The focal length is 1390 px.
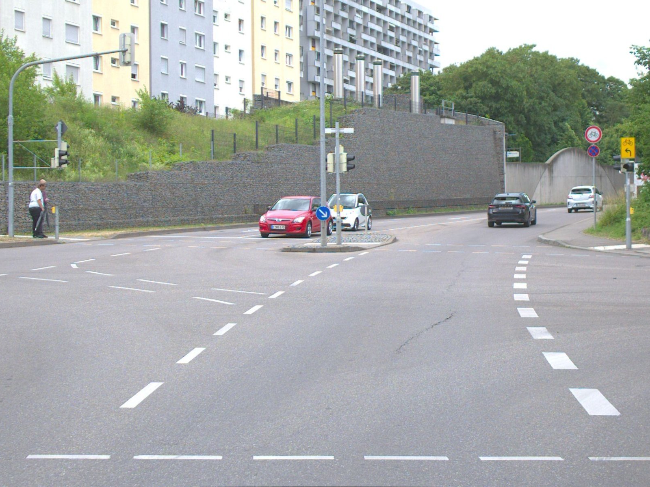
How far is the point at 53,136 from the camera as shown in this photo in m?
50.1

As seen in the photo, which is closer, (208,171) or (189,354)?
(189,354)

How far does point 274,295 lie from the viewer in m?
23.2

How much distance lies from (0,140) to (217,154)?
1592 centimetres

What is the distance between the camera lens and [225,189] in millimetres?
61857

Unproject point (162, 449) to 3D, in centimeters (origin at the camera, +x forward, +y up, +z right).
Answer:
(907, -134, -106)

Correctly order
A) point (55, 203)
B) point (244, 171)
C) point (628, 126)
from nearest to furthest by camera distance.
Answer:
point (55, 203)
point (628, 126)
point (244, 171)

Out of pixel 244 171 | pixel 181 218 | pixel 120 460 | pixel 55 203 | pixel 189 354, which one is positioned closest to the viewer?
pixel 120 460

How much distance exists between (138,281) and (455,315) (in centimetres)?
833

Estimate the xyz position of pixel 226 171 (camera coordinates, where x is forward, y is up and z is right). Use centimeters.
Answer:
(6200, 320, -441)

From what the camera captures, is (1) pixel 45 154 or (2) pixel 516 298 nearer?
(2) pixel 516 298

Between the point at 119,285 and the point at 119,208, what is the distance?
2799 centimetres

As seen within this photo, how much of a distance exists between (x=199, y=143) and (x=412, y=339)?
161 ft

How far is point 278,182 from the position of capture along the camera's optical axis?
66.8 meters

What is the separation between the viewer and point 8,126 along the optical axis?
49605 mm

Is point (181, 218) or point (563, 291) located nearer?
point (563, 291)

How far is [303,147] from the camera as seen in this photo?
70.1 meters

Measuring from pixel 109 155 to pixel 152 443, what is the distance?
4878 cm

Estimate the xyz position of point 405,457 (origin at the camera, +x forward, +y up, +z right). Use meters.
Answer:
(8.84, -1.35, 0.51)

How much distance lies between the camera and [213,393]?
11876mm

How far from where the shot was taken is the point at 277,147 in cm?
6938

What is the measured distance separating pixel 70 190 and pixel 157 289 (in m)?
26.3

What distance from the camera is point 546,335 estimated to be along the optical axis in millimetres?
17259
